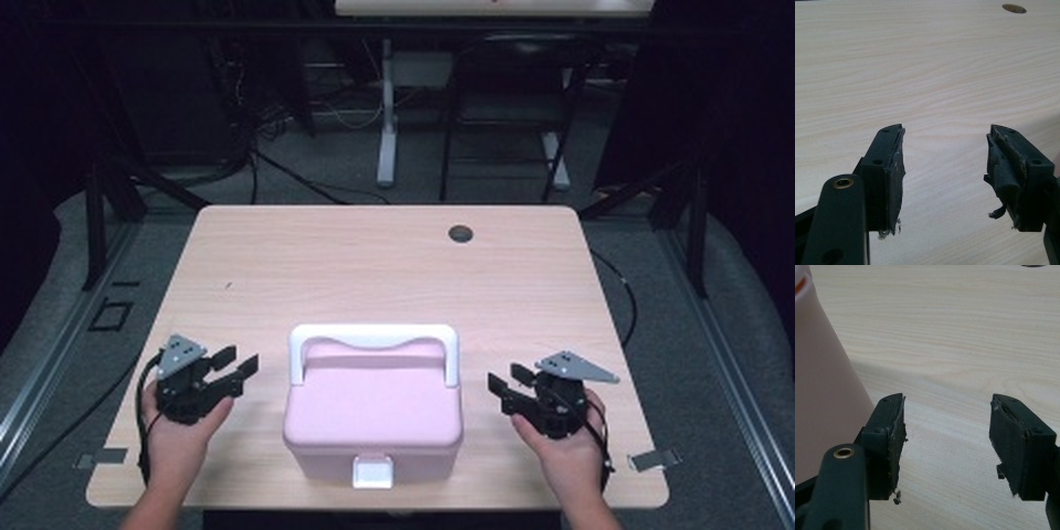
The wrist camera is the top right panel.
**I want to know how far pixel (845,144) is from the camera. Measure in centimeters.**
20.6

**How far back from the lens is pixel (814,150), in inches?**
7.8

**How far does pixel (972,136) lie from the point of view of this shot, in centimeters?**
23.0

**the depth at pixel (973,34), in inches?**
15.0

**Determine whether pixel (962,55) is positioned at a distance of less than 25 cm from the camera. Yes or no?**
No

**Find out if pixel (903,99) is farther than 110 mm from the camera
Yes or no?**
Yes

